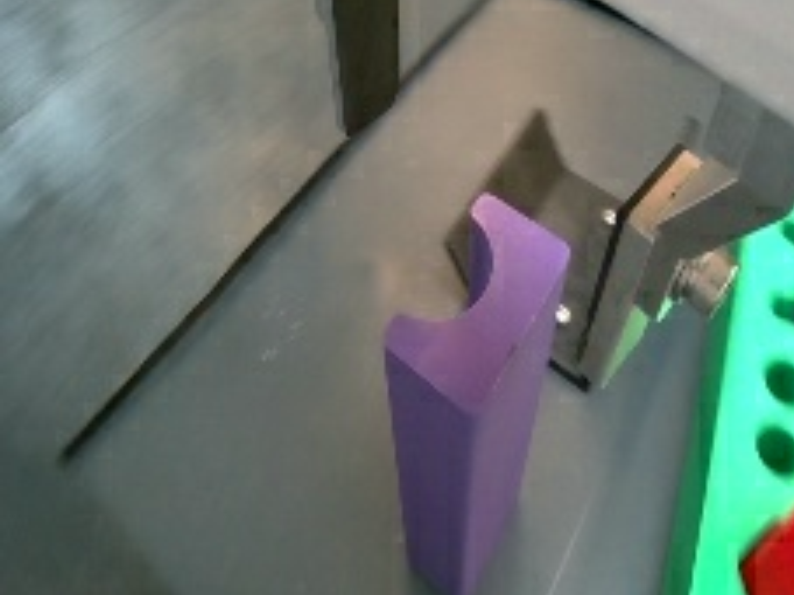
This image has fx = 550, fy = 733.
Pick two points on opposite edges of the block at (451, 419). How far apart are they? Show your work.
Physical span ≈ 15.0 cm
Edges: (419, 571), (497, 201)
Span in the image = √((497 − 419)² + (571 − 201)²) = 378 px
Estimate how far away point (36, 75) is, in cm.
30.5
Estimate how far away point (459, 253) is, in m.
0.338
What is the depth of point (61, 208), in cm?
30.7
